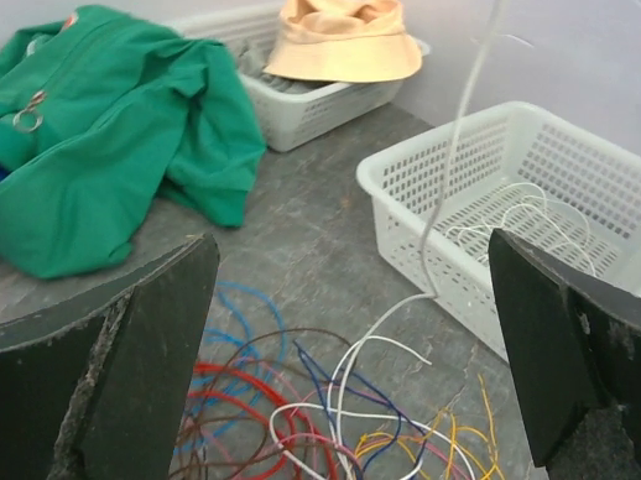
Imagine arms parked at each side of the frame. Which arm, right or left, would need to stretch more to reach the green garment at (144, 111)? Return JSON. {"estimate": "right"}
Sliding the camera sideways to centre the green garment at (144, 111), which way should it move, left or right? Return JSON. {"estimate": "left"}
